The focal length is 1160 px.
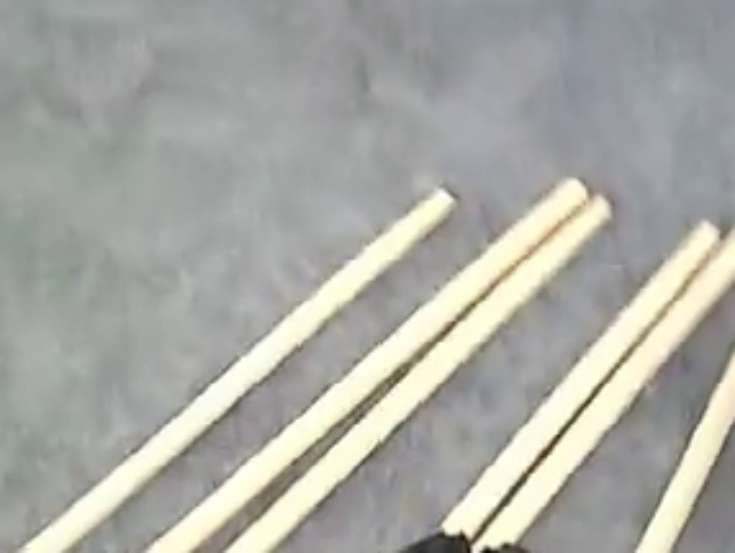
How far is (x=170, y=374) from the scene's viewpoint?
24.1 centimetres

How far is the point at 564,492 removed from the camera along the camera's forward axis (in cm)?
21.2

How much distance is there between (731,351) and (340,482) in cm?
7.8

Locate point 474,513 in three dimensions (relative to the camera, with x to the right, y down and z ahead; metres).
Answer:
(0.020, 0.044, 0.214)

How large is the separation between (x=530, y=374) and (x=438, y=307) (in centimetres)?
2.2

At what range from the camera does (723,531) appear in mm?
202

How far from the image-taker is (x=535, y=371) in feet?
0.72

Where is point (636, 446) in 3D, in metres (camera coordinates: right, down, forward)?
(0.049, 0.031, 0.210)

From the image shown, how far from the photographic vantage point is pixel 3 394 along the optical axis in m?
0.25

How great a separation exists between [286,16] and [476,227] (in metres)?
0.06

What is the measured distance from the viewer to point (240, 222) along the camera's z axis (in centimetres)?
24.5

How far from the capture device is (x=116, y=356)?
245 millimetres

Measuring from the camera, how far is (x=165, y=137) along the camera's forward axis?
25.5cm

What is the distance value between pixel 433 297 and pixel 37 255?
3.35 inches

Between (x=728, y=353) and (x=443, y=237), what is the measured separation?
0.06 metres

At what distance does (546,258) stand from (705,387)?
0.129ft

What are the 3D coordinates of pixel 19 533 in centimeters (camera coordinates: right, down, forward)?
(-6.9, 5.1, 24.1)

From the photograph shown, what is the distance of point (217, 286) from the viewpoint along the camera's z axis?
9.55 inches
